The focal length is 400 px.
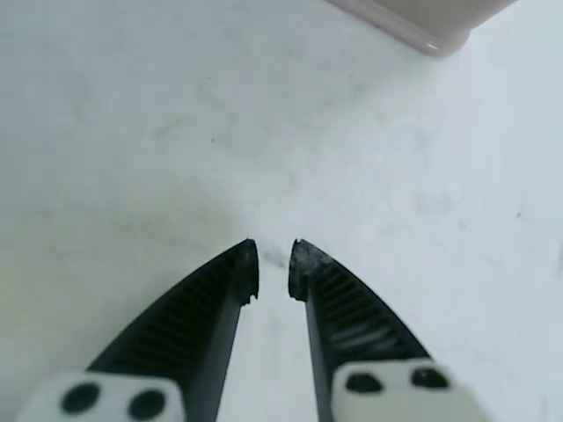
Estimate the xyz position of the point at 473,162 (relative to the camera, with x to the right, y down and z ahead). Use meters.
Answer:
(0.095, -0.026, 0.207)

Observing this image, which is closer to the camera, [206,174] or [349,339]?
[349,339]

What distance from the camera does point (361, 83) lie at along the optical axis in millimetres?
195

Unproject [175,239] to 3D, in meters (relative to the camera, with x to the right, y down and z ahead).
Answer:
(-0.046, 0.011, 0.159)

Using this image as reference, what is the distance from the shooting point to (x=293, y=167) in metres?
0.178

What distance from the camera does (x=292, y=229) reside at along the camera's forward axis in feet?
0.569

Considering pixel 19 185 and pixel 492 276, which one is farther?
pixel 492 276

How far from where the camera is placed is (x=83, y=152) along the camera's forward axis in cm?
15.5

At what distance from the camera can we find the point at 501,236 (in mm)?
204

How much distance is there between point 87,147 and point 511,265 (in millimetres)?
204

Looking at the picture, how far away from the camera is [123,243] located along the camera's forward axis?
154mm

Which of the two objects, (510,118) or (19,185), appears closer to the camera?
(19,185)

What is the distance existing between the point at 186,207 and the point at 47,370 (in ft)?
0.247

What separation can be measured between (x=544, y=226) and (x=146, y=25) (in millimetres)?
220

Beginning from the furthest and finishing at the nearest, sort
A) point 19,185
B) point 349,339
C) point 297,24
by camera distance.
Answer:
point 297,24, point 19,185, point 349,339

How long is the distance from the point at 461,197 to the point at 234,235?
0.382 ft

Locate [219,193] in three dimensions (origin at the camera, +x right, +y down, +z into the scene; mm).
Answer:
(-30, -7, 167)

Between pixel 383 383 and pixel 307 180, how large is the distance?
112 millimetres

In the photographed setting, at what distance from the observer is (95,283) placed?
149 millimetres

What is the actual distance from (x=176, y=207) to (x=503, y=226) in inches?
6.40

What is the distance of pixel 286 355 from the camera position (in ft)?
0.537

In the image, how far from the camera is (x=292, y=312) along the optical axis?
6.58 inches

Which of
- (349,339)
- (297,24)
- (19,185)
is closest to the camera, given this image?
(349,339)
